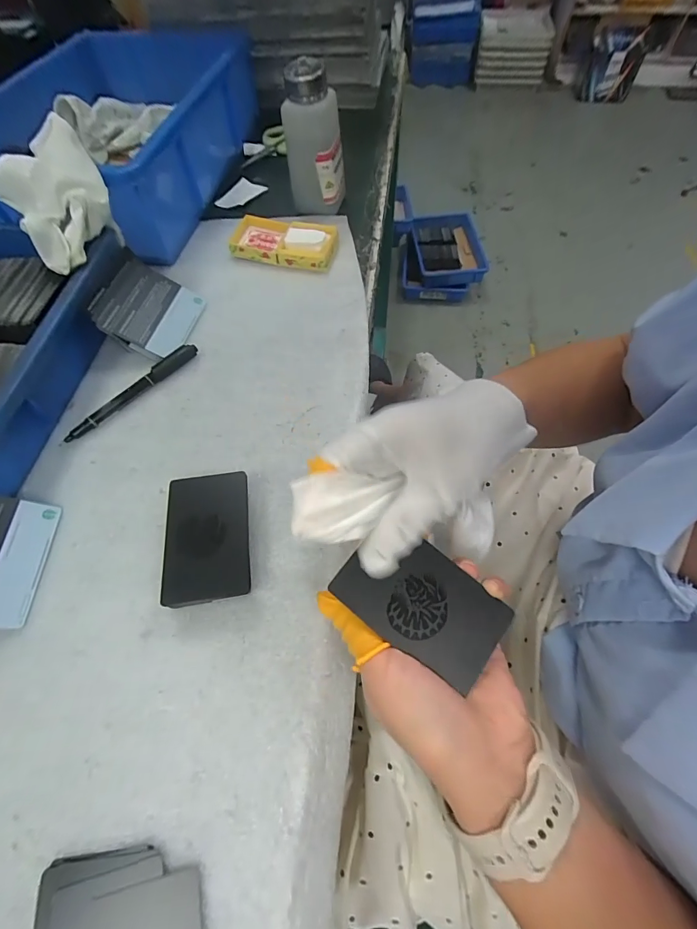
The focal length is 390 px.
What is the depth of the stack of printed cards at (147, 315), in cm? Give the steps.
Opposite edges: (102, 288), (188, 340)
True size parallel to the image plane ≈ 9.5 cm
Apparent size = √((188 − 102)² + (340 − 288)²) = 100 px
Depth = focal length × true size / apparent size = 390 × 9.5 / 100 = 37.0 cm
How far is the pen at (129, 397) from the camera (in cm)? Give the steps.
Opposite edges: (64, 441), (196, 346)
True size parallel to the image plane ≈ 14.0 cm
Apparent size = √((196 − 64)² + (441 − 346)²) = 163 px
Depth = focal length × true size / apparent size = 390 × 14.0 / 163 = 33.5 cm
